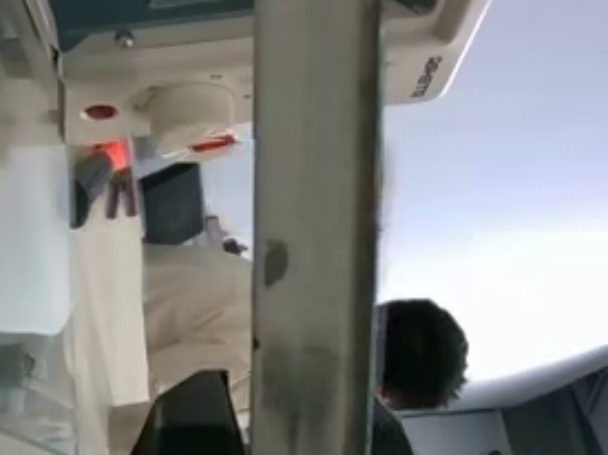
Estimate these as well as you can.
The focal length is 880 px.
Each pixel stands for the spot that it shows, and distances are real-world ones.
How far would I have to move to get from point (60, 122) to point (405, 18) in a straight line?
6.1 in
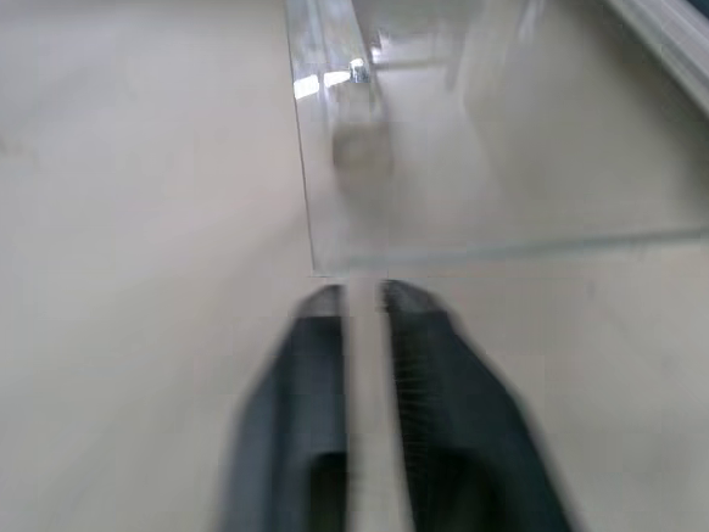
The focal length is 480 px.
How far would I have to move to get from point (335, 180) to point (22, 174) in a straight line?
4.4 in
